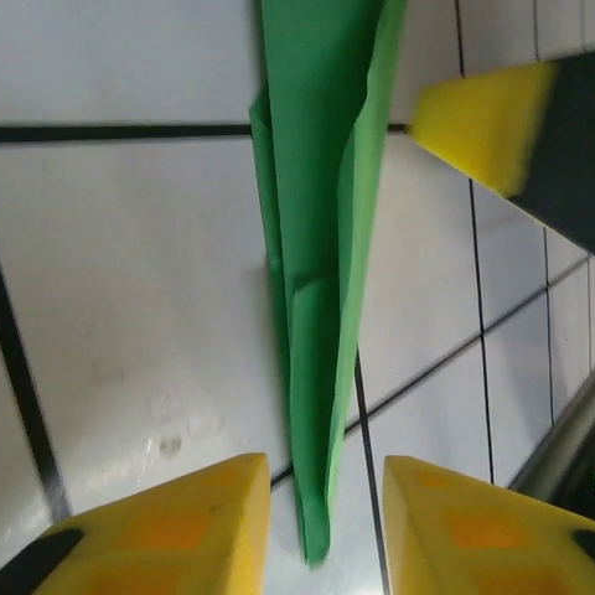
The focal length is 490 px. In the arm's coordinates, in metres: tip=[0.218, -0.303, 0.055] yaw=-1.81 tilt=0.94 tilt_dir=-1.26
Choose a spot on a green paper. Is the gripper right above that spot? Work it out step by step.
Green paper: at (321, 110)
Spot straight below the gripper: (188, 433)
Offset right in the picture ~ 0.042 m
Offset up in the picture ~ 0.089 m
Picture right, in the arm's axes = (cos(yaw), sin(yaw)) = (cos(-1.81), sin(-1.81)) = (-0.237, -0.972)
Picture up, in the arm's axes = (-sin(yaw), cos(yaw)) = (0.972, -0.237)
Move = offset right * picture right + offset up * picture up = 0.042 * (-0.237, -0.972) + 0.089 * (0.972, -0.237) = (0.077, -0.062) m
New position = tip + move = (0.218, -0.303) + (0.077, -0.062) = (0.295, -0.365) m
Distance to move = sqrt(0.077**2 + (-0.062)**2) = 0.099 m
Lined up (within 0.02 m)? 0.099 >= 0.02, so no
